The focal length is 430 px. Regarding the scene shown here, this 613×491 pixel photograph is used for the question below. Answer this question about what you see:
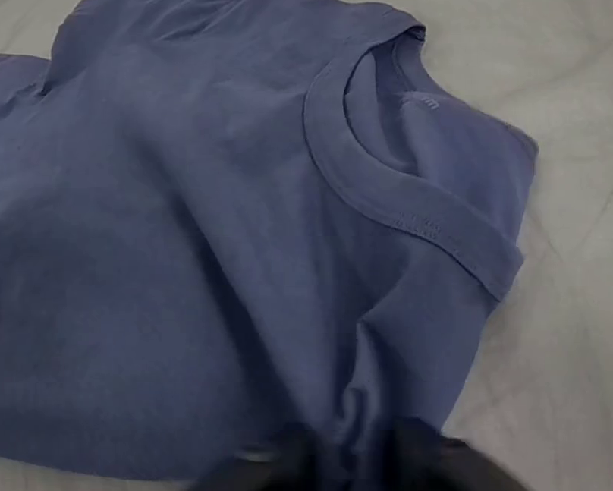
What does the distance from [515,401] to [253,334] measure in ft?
0.32

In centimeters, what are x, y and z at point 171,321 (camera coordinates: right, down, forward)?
(-5.7, 3.2, 17.6)

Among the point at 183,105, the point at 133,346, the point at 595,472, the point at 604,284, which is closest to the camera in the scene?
the point at 595,472

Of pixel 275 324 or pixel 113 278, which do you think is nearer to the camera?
pixel 275 324

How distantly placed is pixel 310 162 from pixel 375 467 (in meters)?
0.13

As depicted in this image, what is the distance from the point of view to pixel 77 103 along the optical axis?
0.883 feet

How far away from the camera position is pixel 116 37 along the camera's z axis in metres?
0.30

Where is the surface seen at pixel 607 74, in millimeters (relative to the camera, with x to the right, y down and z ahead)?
(164, -95, 186)

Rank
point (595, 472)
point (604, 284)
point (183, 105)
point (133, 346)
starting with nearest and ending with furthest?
1. point (595, 472)
2. point (604, 284)
3. point (133, 346)
4. point (183, 105)

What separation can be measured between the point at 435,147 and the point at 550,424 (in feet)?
0.39

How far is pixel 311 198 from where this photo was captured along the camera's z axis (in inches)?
7.01

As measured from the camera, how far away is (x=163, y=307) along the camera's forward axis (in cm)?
18.0

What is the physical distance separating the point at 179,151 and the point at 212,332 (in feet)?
0.30

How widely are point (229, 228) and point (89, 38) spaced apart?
0.840 feet

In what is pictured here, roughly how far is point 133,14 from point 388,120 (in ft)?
0.83

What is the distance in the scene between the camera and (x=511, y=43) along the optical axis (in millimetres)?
214

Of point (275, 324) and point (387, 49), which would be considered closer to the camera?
point (275, 324)

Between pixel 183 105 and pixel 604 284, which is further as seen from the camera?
pixel 183 105

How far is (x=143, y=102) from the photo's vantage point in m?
0.24

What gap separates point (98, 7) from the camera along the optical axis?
0.31 meters

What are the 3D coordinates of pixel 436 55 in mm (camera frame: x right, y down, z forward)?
(71, -107, 220)

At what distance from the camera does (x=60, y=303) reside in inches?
7.51

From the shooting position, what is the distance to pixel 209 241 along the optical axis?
181 mm
